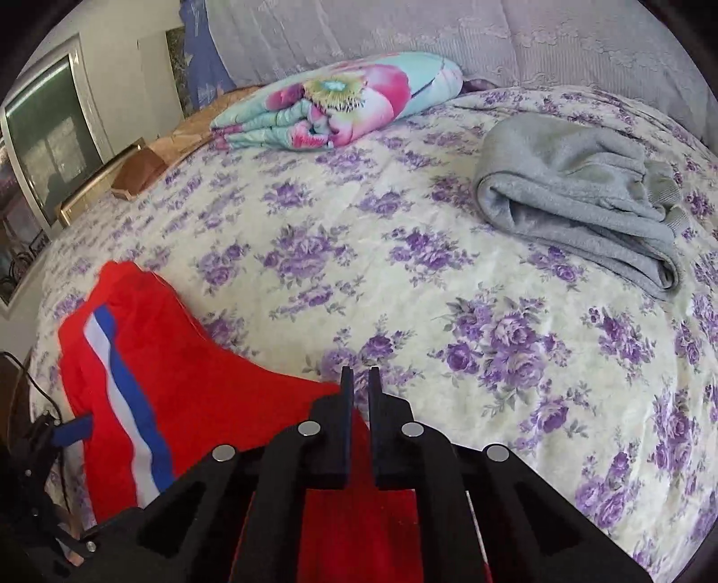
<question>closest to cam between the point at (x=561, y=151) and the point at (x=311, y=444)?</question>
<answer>point at (x=311, y=444)</answer>
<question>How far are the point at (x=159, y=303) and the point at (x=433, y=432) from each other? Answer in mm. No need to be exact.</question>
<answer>194</answer>
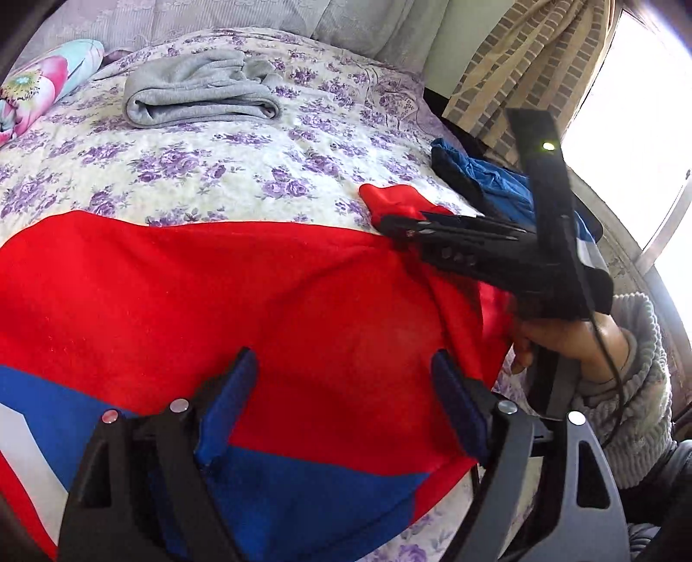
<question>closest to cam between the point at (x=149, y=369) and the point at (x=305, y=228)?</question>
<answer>point at (x=149, y=369)</answer>
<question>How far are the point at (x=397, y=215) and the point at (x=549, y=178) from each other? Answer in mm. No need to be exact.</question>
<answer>121</answer>
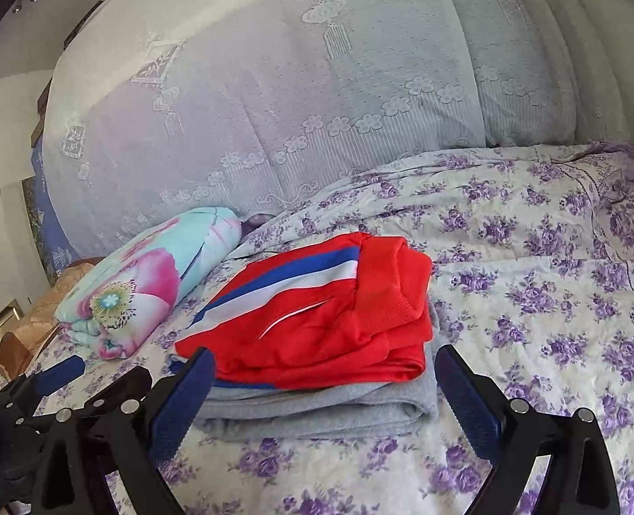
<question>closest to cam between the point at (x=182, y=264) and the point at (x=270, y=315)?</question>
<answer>point at (x=270, y=315)</answer>
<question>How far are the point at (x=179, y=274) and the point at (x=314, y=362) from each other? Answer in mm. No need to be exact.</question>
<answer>385</answer>
